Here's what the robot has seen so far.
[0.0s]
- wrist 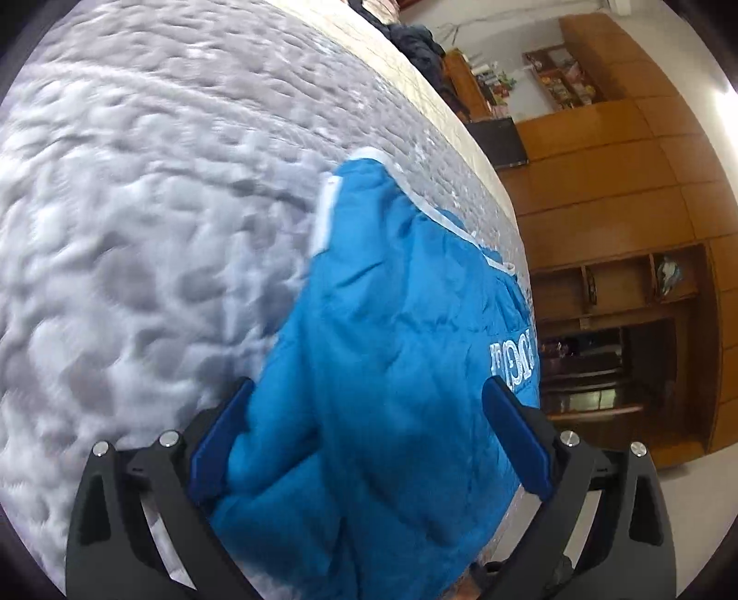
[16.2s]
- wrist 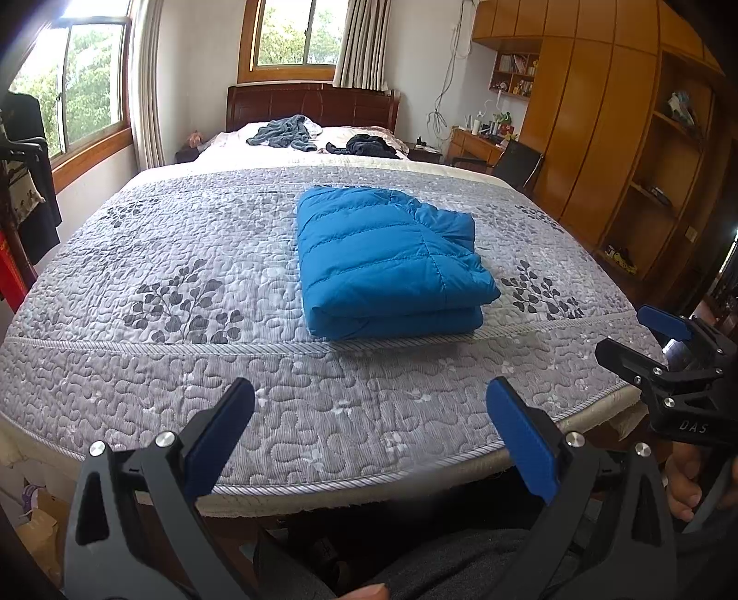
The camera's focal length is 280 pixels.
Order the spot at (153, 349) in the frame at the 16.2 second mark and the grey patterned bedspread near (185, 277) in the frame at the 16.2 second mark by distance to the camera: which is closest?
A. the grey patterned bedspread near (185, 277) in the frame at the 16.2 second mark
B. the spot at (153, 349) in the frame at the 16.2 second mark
B.
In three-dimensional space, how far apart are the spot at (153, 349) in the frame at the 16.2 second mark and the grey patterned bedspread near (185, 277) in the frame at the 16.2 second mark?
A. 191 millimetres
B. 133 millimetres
B.
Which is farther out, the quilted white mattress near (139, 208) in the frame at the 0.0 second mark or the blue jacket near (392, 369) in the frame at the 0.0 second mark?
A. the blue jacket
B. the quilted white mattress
A.
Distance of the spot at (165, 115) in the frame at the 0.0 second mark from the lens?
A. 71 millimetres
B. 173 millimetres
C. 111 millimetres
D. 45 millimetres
A.
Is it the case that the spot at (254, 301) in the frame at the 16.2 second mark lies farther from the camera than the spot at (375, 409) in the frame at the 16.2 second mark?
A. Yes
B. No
A.
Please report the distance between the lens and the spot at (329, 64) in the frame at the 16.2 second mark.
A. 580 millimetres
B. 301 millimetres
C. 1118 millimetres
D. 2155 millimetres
D.
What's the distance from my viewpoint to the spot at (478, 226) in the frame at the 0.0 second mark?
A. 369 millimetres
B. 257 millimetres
A.
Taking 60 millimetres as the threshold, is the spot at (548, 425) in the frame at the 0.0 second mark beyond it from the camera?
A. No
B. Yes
B.
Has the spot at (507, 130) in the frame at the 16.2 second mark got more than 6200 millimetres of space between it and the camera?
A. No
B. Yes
A.
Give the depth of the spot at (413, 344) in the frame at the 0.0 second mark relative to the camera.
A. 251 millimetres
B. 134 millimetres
B.
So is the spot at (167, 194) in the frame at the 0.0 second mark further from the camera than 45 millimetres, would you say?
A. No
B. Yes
B.
